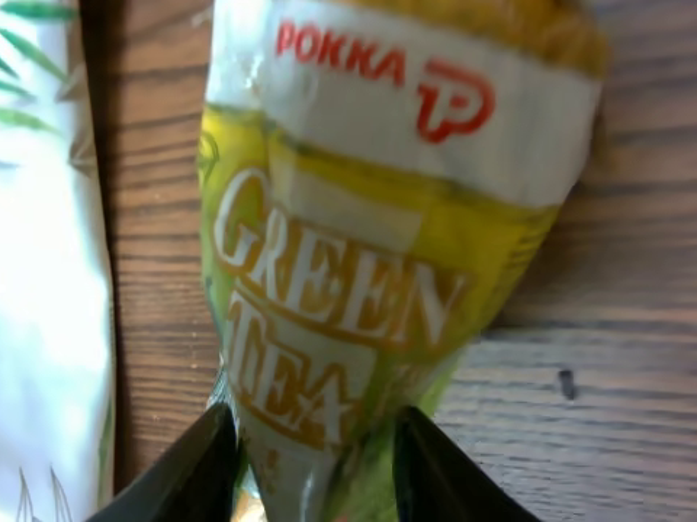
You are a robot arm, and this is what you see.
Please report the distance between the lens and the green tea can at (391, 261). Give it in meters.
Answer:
Maybe 0.07 meters.
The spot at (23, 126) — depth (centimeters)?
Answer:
Roughly 9 centimeters.
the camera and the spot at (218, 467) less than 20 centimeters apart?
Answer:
Yes
